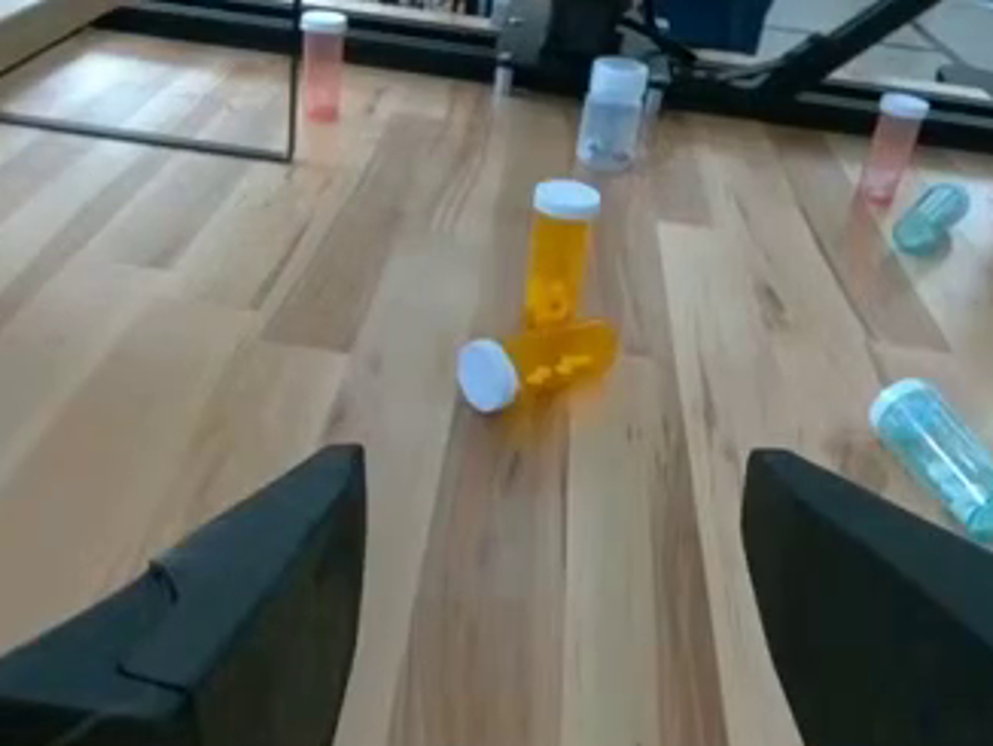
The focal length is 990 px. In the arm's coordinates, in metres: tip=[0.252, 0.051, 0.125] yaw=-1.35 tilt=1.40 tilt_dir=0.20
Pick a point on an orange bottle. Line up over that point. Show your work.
Orange bottle: pixel (543, 360)
Going straight down, the gripper lands: below the image
Gap right in the image ≈ 0.027 m
Gap up in the image ≈ 0.250 m
Image right, in the arm's axes = (cos(yaw), sin(yaw)) = (cos(-1.35), sin(-1.35)) = (0.219, -0.976)
Image up, in the arm's axes = (-sin(yaw), cos(yaw)) = (0.976, 0.219)
Move = gap right × image right + gap up × image up = 0.027 × (0.219, -0.976) + 0.250 × (0.976, 0.219) = (0.250, 0.028) m
New position = tip + move = (0.252, 0.051) + (0.250, 0.028) = (0.502, 0.079) m
Length of the move = √(0.250² + 0.028²) = 0.252 m
Lined up already (within 0.02 m)? 0.252 ≥ 0.02, so no
